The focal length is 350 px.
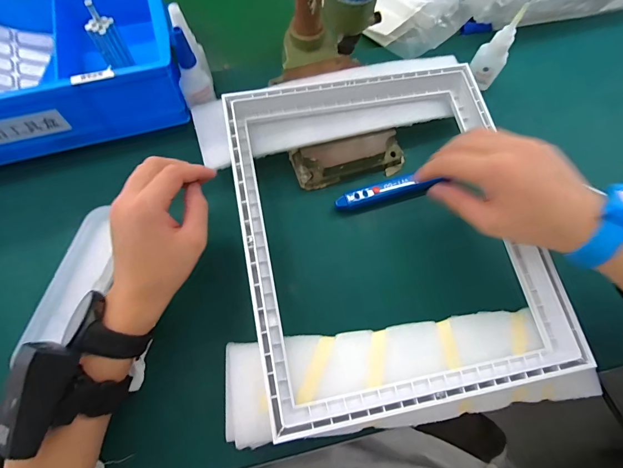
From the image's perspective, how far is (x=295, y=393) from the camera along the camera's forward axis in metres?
0.302

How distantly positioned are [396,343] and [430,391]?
4.6 centimetres

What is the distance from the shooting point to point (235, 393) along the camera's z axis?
0.309 meters

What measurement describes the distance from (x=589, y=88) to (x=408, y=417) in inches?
19.06

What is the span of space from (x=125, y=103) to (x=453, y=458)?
0.556 metres

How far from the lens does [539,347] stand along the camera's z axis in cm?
32.7

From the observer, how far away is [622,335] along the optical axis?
342 millimetres

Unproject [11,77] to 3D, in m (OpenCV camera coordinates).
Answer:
(-0.345, -0.180, 0.409)

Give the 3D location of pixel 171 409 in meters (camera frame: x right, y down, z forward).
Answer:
(-0.135, 0.169, 0.341)

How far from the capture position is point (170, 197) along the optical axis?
29.6cm

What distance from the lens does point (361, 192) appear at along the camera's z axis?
39.5cm

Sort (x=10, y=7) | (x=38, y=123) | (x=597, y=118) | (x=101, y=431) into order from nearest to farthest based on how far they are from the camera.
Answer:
1. (x=101, y=431)
2. (x=38, y=123)
3. (x=10, y=7)
4. (x=597, y=118)

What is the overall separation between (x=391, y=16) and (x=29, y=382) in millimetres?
538

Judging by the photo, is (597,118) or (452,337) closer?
(452,337)

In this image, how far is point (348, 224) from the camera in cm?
40.5

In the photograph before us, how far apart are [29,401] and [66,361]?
0.098 ft

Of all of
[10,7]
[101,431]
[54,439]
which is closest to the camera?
[54,439]

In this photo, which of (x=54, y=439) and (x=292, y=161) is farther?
(x=292, y=161)

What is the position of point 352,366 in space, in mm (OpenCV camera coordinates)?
(37, 118, 318)

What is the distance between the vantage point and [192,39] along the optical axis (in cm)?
37.9

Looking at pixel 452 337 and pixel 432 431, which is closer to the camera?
pixel 452 337

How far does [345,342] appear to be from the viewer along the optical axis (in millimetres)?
328

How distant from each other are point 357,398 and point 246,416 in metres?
0.096
